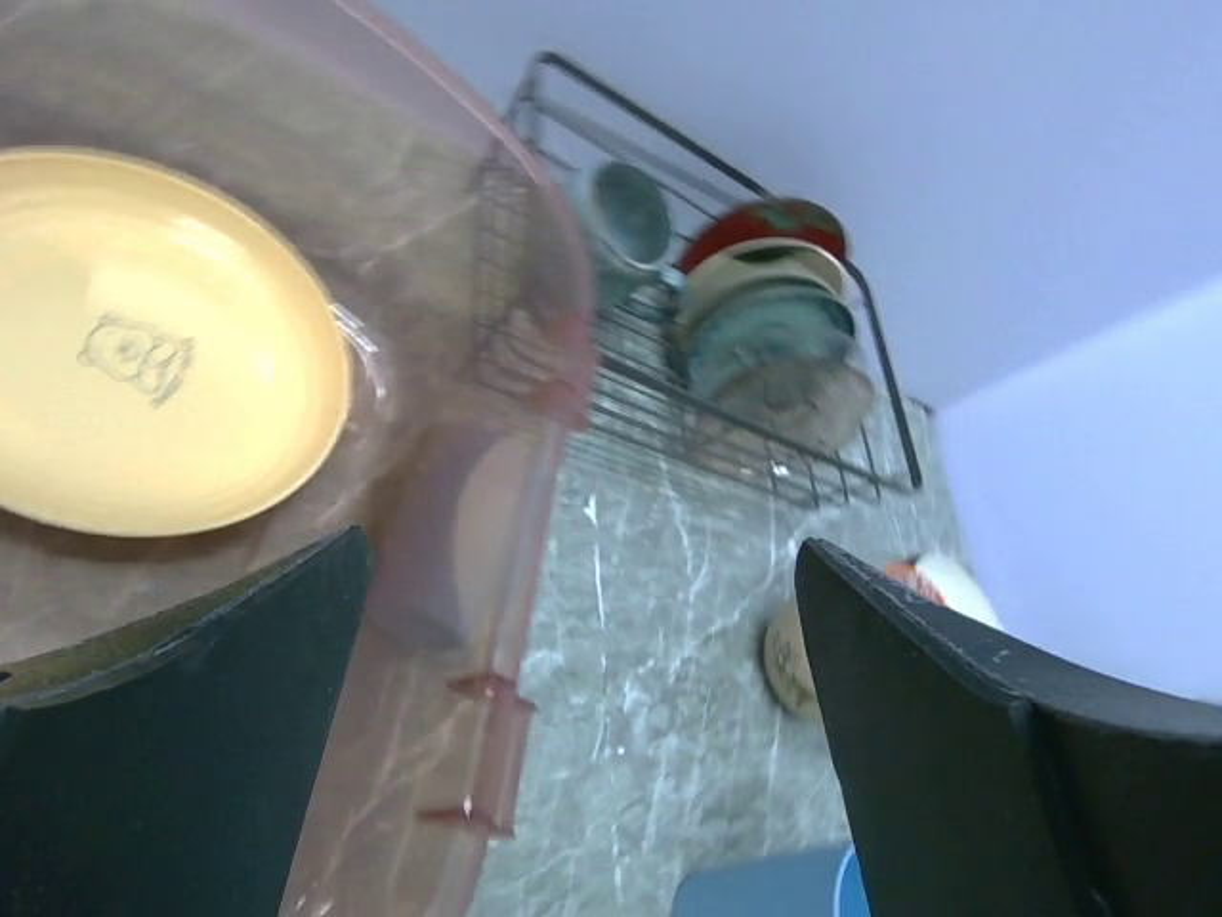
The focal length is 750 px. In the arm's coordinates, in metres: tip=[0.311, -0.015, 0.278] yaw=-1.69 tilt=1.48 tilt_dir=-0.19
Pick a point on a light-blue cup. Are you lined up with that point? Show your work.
Light-blue cup: pixel (621, 205)
Spot straight below the gripper: (210, 758)
Offset right in the picture ≈ 0.140 m
Offset up in the picture ≈ 0.375 m
Picture right, in the arm's axes = (cos(yaw), sin(yaw)) = (cos(-1.69), sin(-1.69)) = (-0.119, -0.993)
Picture up, in the arm's axes = (-sin(yaw), cos(yaw)) = (0.993, -0.119)
Move = offset right · picture right + offset up · picture up = 0.140 · (-0.119, -0.993) + 0.375 · (0.993, -0.119) = (0.356, -0.184) m
Target = tip + move = (0.311, -0.015) + (0.356, -0.184) = (0.667, -0.199) m
Length of the move = √(0.356² + (-0.184)²) = 0.401 m
Lined up (within 0.02 m)? 0.401 ≥ 0.02, so no
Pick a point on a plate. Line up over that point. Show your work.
Plate: pixel (176, 383)
Spot straight below the gripper: (210, 758)
Offset right in the picture ≈ -0.067 m
Offset up in the picture ≈ 0.167 m
Picture right, in the arm's axes = (cos(yaw), sin(yaw)) = (cos(-1.69), sin(-1.69)) = (-0.119, -0.993)
Picture up, in the arm's axes = (-sin(yaw), cos(yaw)) = (0.993, -0.119)
Move = offset right · picture right + offset up · picture up = -0.067 · (-0.119, -0.993) + 0.167 · (0.993, -0.119) = (0.174, 0.047) m
Target = tip + move = (0.311, -0.015) + (0.174, 0.047) = (0.485, 0.032) m
Length of the move = √(0.174² + 0.047²) = 0.180 m
Lined up before moving (within 0.02 m)? 0.180 ≥ 0.02, so no
